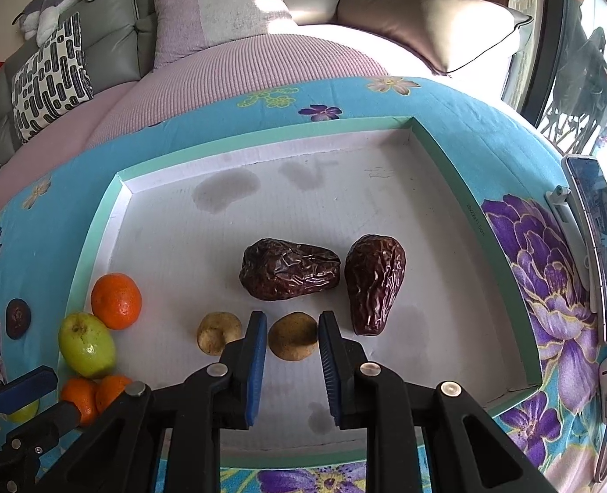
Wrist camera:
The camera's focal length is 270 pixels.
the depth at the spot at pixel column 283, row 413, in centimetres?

Roughly 12.5cm.

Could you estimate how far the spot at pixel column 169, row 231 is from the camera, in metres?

The camera is 0.201m from the spot at pixel column 169, row 231.

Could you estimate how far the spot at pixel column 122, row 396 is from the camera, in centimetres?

Approximately 5.8cm.

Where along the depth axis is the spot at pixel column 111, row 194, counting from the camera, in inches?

Close to 8.1in.

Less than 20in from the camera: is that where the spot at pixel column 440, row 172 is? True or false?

True.

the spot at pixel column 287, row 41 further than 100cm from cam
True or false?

False.

